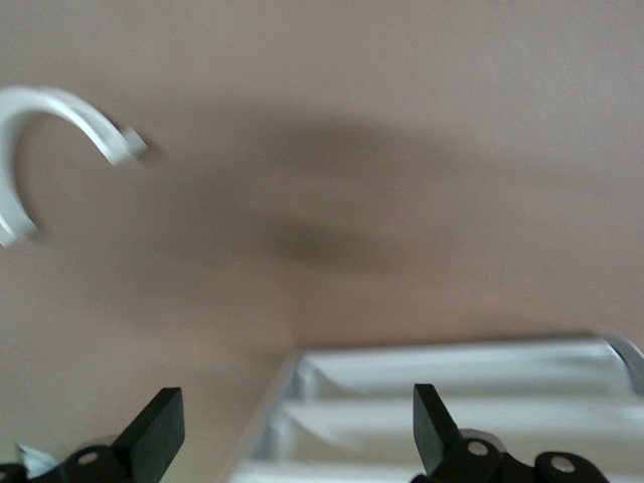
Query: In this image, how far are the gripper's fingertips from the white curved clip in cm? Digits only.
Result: 36.7
